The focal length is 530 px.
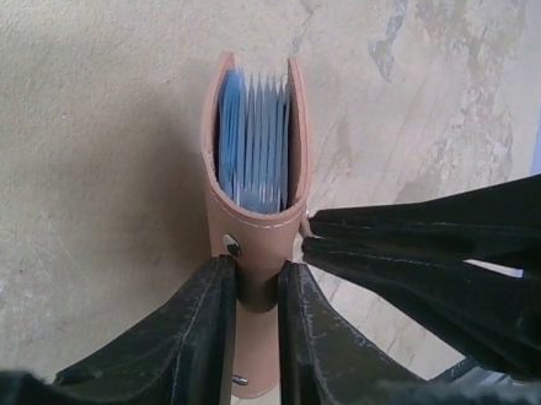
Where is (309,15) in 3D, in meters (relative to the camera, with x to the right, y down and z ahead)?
(0.019, -0.092, 0.257)

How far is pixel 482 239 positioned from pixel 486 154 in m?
0.360

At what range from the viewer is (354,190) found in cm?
31.7

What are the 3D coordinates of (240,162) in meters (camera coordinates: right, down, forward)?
(-0.008, -0.010, 0.137)

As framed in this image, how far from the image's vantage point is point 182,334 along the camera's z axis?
0.091 metres

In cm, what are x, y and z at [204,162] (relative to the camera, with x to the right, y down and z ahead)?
(-1.7, -1.0, 13.8)

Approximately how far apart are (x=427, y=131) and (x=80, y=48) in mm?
266

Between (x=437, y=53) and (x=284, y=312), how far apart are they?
309 mm

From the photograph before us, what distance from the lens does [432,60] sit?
1.190 ft

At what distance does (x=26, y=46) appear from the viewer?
162mm

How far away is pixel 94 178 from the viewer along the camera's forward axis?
18.7cm

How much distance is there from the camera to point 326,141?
0.938 feet

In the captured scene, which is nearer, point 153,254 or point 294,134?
point 294,134

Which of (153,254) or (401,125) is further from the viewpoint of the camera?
(401,125)

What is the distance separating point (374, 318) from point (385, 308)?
0.013 meters

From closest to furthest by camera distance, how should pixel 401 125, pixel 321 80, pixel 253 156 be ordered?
1. pixel 253 156
2. pixel 321 80
3. pixel 401 125

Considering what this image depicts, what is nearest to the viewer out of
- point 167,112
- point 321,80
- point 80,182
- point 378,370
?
point 378,370

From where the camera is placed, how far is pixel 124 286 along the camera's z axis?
0.675 ft

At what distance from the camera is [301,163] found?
13.9 centimetres

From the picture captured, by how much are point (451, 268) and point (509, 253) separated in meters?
0.018

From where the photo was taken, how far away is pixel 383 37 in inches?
12.20

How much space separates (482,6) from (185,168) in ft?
1.037

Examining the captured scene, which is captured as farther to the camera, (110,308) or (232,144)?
(110,308)
